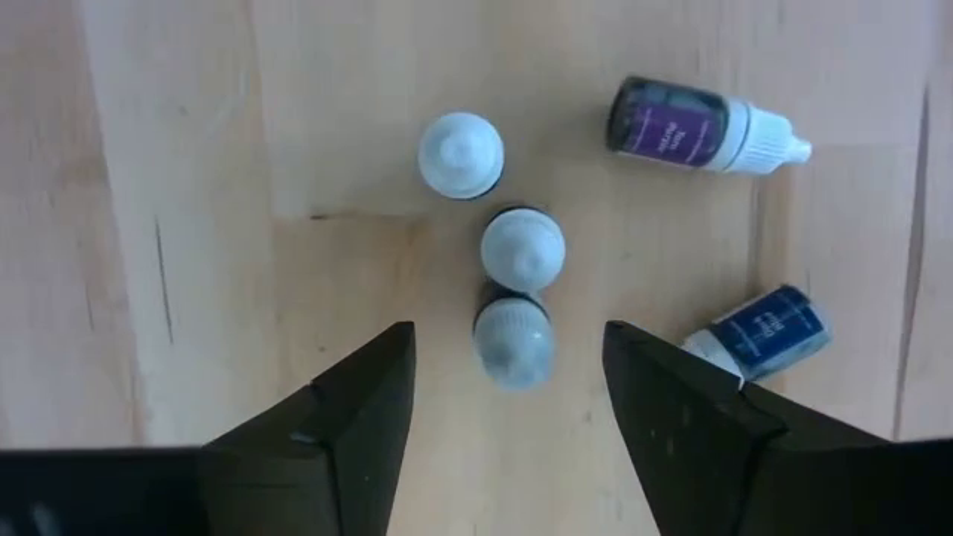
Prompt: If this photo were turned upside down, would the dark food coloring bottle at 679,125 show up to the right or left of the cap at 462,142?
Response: Left

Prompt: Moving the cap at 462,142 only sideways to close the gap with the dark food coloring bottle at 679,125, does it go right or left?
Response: Right

